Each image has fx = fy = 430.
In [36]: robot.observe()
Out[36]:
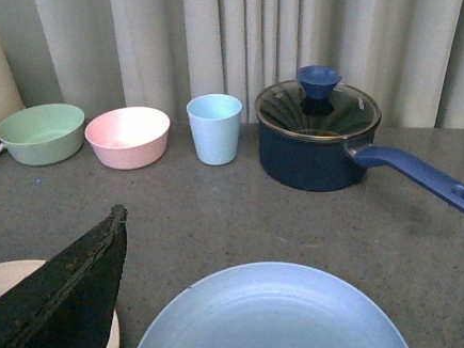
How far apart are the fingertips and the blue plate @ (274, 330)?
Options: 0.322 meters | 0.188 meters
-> 0.322 meters
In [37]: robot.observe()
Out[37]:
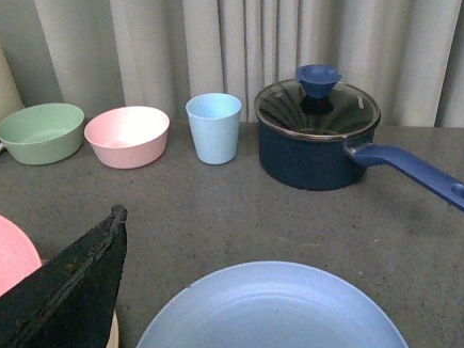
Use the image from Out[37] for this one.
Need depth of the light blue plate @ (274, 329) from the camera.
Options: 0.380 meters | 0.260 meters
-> 0.380 meters
